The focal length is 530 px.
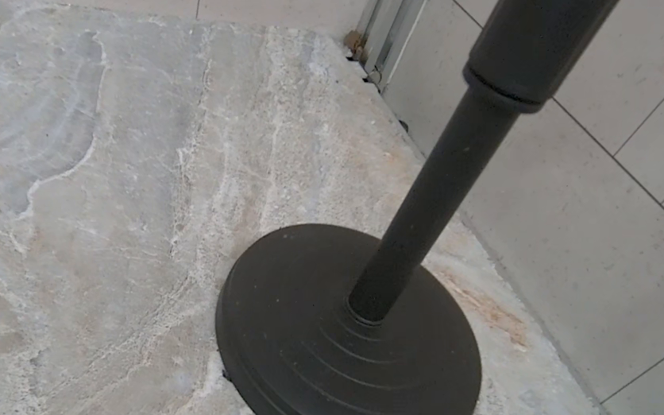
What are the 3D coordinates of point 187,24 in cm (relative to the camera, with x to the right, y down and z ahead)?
(-11.3, -12.6, 42.8)

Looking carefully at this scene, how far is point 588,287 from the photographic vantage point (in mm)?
348

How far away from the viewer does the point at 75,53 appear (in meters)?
0.343

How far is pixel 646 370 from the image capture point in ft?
1.033

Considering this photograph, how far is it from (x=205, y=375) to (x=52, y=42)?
0.252m

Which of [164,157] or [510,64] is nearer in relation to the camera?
[510,64]

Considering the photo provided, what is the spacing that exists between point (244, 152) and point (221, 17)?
0.167 meters

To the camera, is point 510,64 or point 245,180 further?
point 245,180

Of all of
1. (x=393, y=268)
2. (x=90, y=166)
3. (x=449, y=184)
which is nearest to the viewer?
(x=449, y=184)

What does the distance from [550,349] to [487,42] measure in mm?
174

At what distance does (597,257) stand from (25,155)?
32.1 cm

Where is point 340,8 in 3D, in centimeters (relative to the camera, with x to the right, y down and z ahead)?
(-0.1, -14.6, 49.4)

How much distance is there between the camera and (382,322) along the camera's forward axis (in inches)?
8.97

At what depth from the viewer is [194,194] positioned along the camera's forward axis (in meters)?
0.281

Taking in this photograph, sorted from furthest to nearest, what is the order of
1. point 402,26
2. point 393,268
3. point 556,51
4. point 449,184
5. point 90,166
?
point 402,26, point 90,166, point 393,268, point 449,184, point 556,51

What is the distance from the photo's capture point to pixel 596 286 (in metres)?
0.345

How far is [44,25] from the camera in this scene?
0.355 m

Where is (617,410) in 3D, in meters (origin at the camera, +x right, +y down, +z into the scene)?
(0.156, 0.108, 0.322)

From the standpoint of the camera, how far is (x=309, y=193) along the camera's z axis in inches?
12.52

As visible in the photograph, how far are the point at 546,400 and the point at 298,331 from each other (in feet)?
0.416

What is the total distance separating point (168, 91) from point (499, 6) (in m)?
0.236

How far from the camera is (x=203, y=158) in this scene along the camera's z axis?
0.308 meters

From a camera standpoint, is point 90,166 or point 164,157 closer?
point 90,166
